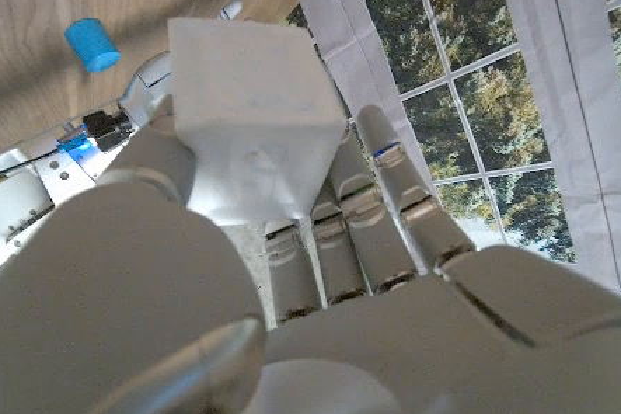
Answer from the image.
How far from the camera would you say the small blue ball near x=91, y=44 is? Its depth is about 34 cm.
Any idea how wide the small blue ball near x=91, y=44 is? Something like 4 cm.
